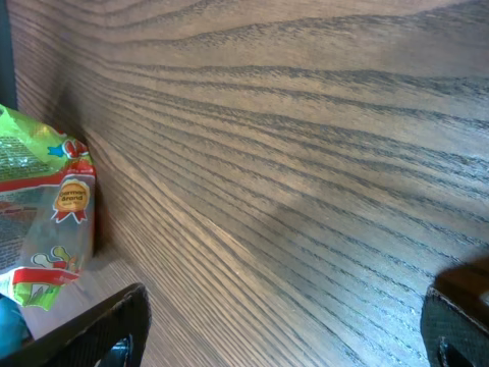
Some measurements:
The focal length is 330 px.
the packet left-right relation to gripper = left
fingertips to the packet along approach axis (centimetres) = 12.8
